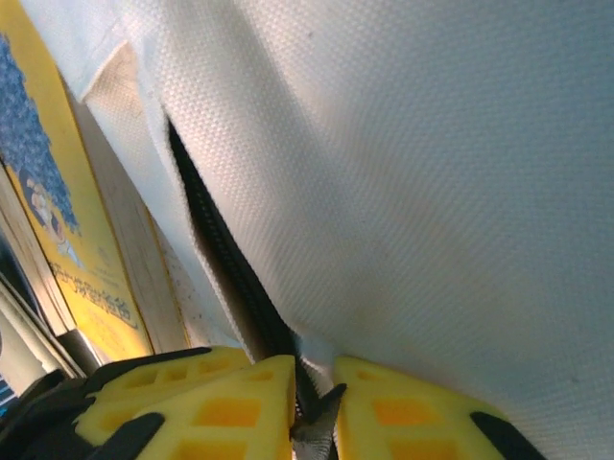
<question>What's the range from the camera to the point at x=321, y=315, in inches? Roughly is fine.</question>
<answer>3 in.</answer>
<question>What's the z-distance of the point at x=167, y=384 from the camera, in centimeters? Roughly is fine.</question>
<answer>12 cm.</answer>
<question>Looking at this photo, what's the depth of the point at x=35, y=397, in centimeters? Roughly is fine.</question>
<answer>14 cm.</answer>
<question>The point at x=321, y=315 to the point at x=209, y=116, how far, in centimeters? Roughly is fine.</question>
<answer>5 cm.</answer>
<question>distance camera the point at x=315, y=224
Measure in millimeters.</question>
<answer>71 mm.</answer>
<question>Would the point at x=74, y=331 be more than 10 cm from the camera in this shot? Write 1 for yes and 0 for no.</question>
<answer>1</answer>
